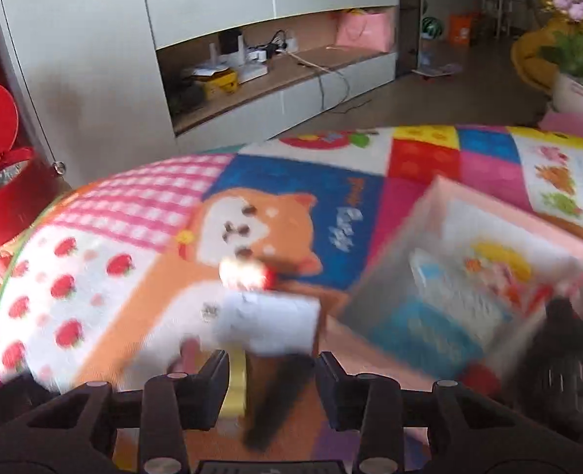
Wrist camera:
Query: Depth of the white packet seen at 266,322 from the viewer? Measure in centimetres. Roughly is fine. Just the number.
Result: 27
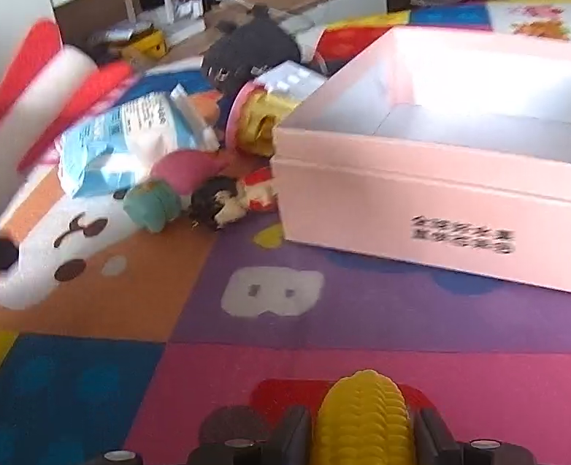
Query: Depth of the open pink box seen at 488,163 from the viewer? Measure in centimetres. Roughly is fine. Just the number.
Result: 22
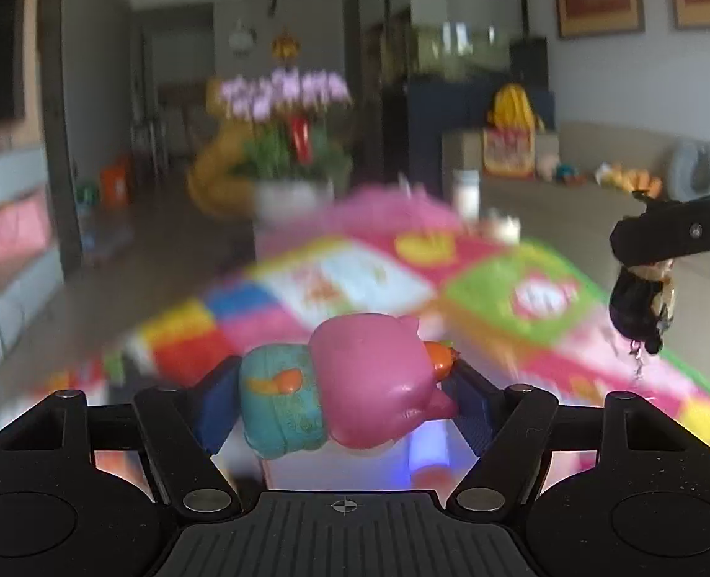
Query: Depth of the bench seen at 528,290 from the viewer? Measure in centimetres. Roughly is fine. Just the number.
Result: 64
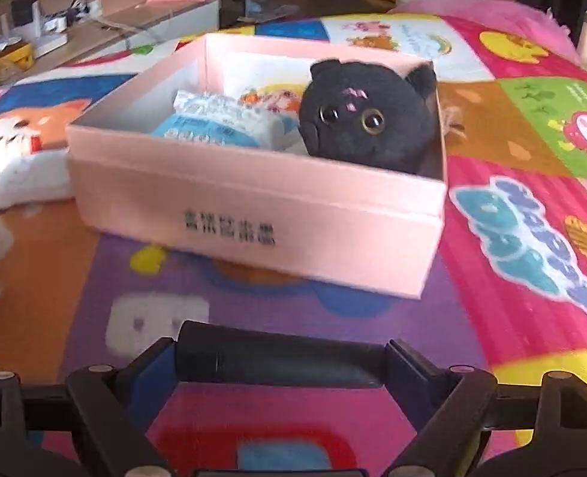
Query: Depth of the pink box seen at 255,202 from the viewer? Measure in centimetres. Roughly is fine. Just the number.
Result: 21
